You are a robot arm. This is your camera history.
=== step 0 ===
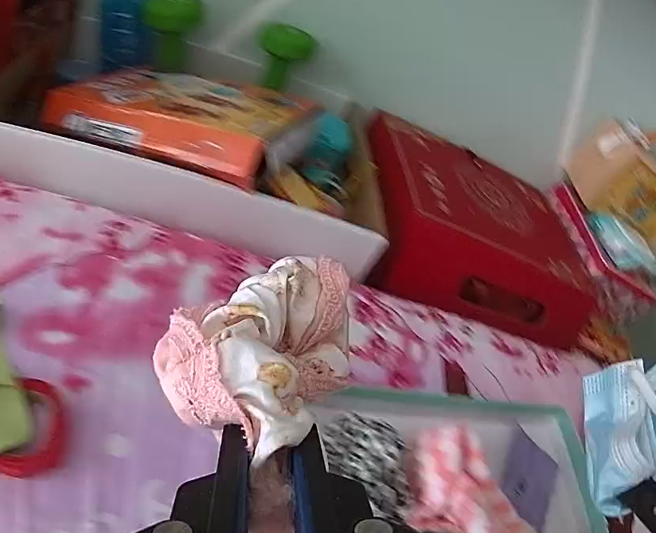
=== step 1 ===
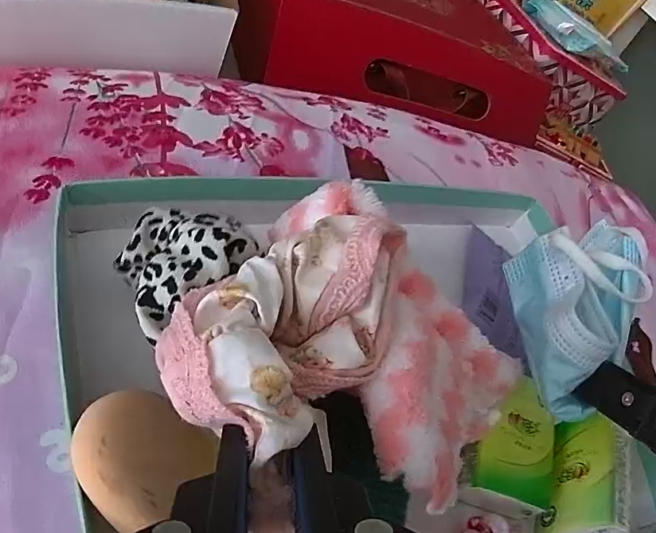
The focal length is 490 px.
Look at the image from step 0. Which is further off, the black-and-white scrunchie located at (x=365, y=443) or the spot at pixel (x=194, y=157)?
The spot at pixel (x=194, y=157)
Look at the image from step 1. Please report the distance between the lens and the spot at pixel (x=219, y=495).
0.084 meters
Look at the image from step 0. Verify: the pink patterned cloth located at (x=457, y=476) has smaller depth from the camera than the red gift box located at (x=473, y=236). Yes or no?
Yes
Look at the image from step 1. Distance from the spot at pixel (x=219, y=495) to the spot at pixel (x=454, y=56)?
0.448 meters
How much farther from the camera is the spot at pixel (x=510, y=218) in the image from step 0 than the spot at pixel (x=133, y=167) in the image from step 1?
0.390 meters
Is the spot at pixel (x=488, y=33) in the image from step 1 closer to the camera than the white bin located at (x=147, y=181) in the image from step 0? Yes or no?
No
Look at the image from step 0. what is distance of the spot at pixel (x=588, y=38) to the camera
0.606 meters
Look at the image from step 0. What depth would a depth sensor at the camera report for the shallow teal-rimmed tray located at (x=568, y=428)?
0.406 meters
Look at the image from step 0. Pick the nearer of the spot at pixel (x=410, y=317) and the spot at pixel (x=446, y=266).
The spot at pixel (x=410, y=317)
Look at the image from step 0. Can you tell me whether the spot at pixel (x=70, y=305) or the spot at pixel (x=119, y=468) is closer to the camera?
The spot at pixel (x=119, y=468)
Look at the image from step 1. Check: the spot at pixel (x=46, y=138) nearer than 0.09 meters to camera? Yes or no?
No
